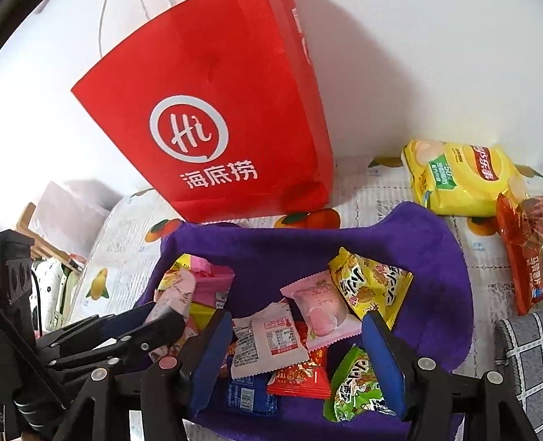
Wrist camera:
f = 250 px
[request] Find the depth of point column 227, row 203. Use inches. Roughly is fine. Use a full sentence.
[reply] Along the camera's viewing axis, point column 227, row 203 is 12 in out.
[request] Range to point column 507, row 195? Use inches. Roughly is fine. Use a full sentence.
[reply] Seen from the camera, point column 507, row 195 lies at a depth of 7 in.
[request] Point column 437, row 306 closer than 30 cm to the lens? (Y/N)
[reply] Y
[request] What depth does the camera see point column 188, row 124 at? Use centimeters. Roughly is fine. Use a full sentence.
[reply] The distance between the lens and point column 188, row 124 is 21 cm.
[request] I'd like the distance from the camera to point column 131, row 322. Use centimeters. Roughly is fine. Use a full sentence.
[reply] The estimated depth of point column 131, row 322 from the camera is 17 cm.
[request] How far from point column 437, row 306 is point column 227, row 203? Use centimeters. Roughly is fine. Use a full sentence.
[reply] The actual distance between point column 227, row 203 and point column 437, row 306 is close to 26 cm.
